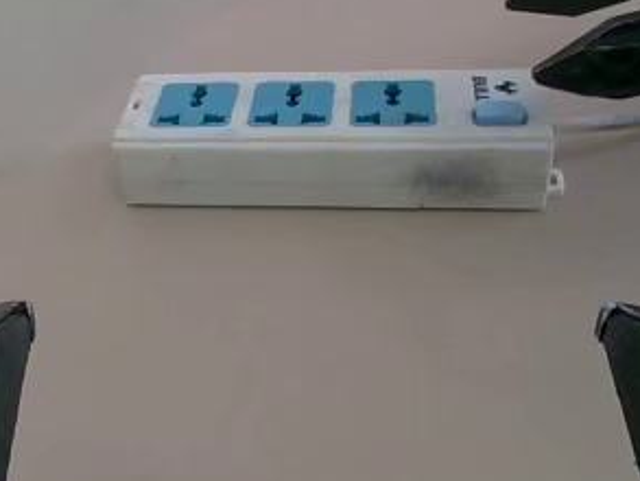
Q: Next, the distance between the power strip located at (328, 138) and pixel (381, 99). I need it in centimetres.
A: about 3.2 cm
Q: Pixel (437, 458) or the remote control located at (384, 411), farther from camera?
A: I can't find the remote control in this picture.
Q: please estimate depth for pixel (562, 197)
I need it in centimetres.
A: about 36.1 cm
